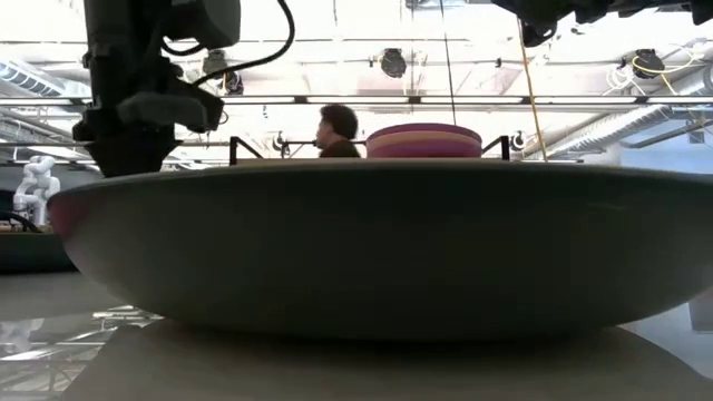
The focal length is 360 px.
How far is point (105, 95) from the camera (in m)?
0.298
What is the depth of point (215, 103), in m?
0.366
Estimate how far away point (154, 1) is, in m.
0.288
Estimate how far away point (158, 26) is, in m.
0.302
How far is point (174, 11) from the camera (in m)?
0.289
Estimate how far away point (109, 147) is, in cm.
29.2
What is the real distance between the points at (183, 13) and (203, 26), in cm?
1.6
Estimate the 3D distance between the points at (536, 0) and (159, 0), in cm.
33.1
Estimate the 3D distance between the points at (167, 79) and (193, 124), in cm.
8.3
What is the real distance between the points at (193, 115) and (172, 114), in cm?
1.6
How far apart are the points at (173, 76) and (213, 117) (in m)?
0.050
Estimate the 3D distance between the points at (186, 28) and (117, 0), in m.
0.062
